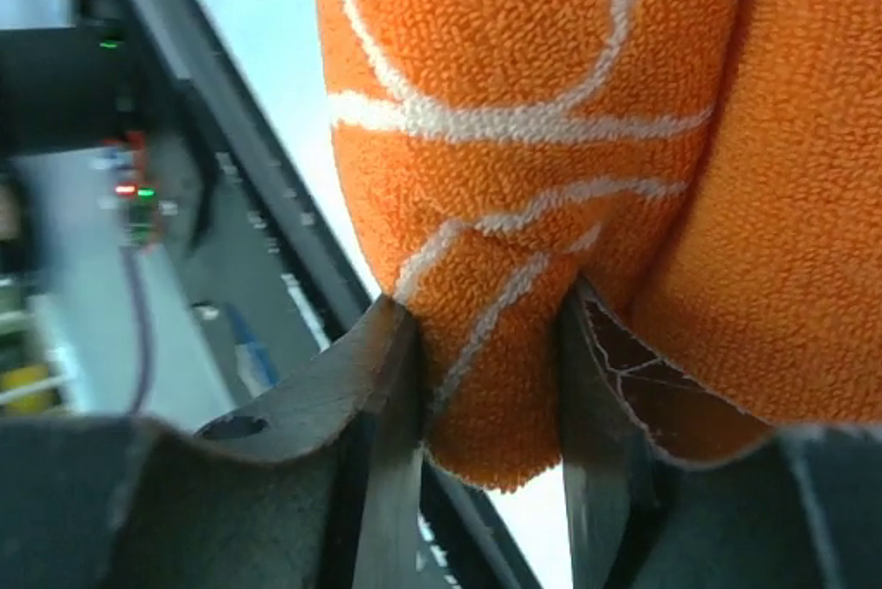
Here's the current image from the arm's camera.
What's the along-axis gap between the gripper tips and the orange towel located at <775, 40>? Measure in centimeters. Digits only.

1.0

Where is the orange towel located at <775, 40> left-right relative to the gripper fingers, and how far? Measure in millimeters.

44 right

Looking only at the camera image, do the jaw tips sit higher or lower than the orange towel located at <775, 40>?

lower

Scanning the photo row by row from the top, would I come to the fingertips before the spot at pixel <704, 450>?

yes

